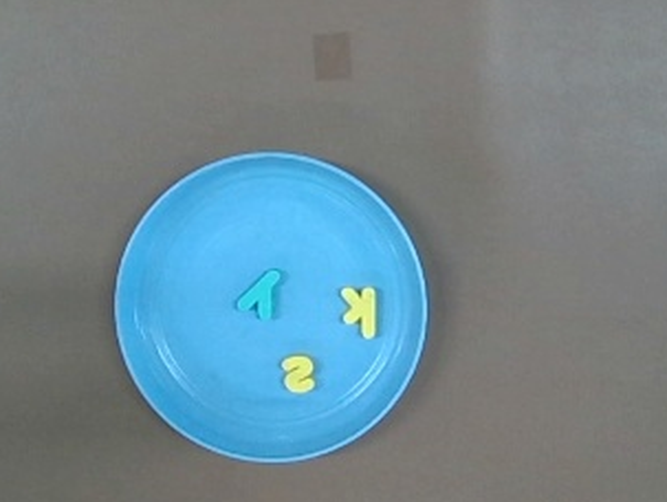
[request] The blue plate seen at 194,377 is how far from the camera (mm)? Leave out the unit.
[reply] 569
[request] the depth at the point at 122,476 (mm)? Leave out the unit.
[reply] 586
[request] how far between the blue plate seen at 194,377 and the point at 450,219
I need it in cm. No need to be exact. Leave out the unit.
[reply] 20
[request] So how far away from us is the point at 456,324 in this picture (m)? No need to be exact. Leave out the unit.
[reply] 0.57
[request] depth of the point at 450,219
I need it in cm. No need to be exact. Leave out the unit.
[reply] 56
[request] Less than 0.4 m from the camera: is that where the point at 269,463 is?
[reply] no
